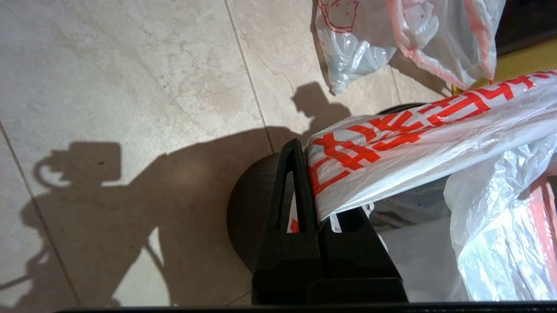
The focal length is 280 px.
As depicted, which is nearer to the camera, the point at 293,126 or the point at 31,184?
the point at 31,184

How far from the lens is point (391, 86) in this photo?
557 millimetres

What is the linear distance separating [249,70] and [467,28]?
350mm

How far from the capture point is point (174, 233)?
1.289 ft

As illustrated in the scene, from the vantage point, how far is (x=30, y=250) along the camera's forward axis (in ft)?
1.063

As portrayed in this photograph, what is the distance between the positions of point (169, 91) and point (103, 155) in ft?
0.392

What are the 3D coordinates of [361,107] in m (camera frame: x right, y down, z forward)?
(0.155, -0.097, 0.530)

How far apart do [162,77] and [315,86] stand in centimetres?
24.8

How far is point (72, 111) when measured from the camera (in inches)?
13.57

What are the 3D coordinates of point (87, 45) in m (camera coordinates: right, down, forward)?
(-0.241, -0.143, 0.354)

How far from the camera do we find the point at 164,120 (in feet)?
1.281

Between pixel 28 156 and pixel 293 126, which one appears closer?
pixel 28 156

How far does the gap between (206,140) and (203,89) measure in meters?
0.075

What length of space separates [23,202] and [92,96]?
145 mm

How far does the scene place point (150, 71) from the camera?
0.384 metres

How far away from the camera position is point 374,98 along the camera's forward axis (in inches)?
21.27

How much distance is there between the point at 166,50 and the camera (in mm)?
394

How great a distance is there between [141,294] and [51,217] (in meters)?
0.145

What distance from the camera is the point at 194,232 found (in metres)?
0.404

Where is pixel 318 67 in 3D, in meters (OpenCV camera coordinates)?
(0.070, -0.162, 0.498)
